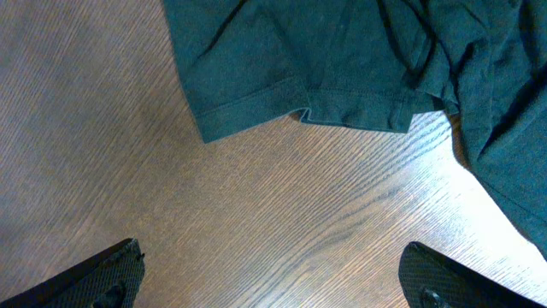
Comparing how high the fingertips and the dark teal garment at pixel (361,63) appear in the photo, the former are lower.
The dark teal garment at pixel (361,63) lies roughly 155 mm from the fingertips.
